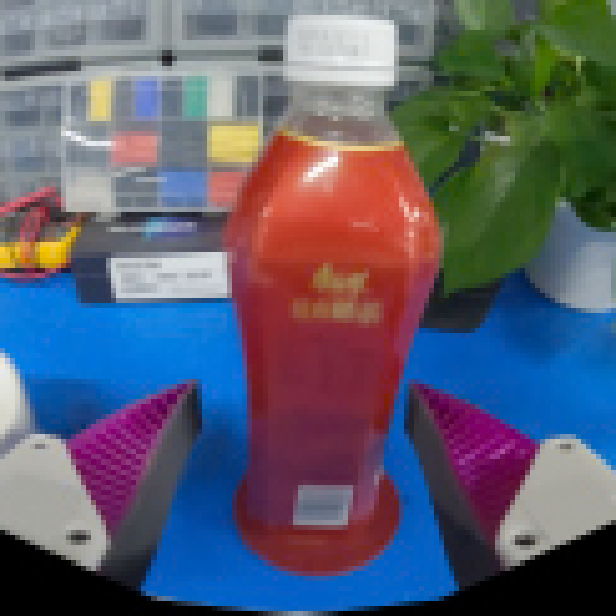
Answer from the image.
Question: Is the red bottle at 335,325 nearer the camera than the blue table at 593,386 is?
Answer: Yes.

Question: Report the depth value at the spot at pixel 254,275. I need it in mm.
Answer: Approximately 115 mm.

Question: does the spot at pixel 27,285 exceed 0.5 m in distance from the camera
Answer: No.

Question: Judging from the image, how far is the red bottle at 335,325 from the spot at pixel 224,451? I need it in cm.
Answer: Approximately 16.4 cm.

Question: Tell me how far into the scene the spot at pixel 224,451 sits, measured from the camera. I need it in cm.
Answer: Approximately 25.1 cm.

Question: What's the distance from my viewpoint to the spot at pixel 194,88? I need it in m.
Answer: Approximately 0.354 m.

